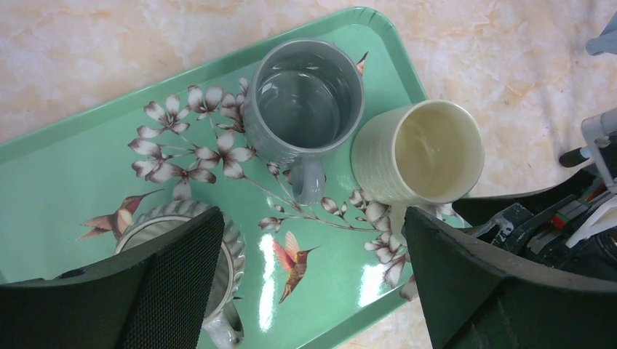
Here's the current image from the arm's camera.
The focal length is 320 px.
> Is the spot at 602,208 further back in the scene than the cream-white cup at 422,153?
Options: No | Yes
No
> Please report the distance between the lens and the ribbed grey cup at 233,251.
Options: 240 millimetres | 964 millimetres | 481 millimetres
240 millimetres
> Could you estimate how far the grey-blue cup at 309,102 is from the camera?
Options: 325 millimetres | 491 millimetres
325 millimetres
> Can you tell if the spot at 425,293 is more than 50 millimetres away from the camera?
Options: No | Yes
Yes
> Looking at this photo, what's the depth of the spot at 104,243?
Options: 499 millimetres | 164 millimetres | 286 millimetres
286 millimetres
